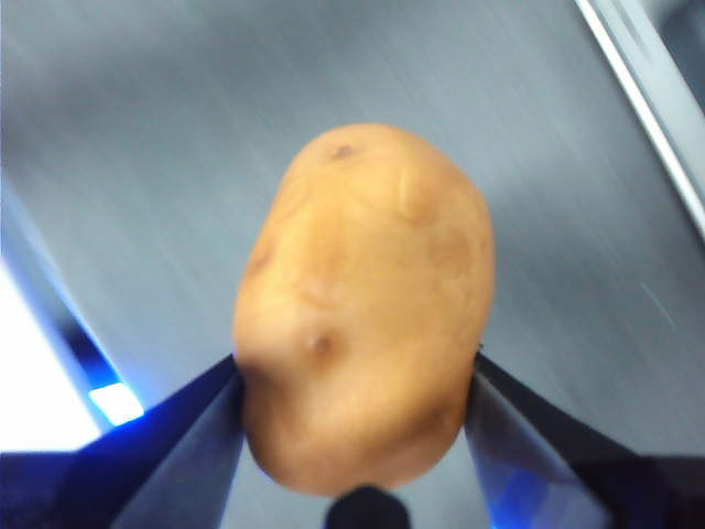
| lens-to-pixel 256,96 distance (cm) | 35.0 |
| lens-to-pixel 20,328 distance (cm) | 31.6 |
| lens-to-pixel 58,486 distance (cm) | 5.8 |
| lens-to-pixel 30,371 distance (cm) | 31.6 |
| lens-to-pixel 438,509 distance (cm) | 34.5 |
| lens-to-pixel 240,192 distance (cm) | 34.5 |
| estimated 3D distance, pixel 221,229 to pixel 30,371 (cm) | 14.9 |
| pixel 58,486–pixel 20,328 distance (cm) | 31.6 |
